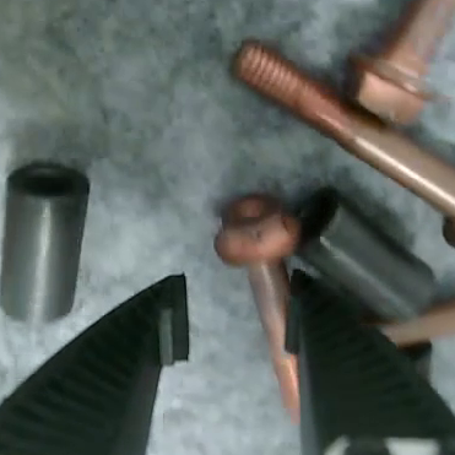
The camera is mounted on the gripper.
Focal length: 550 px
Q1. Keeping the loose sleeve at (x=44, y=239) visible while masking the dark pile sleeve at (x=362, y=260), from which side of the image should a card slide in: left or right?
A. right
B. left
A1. A. right

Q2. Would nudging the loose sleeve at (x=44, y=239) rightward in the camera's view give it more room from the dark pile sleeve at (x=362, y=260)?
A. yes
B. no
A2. B. no

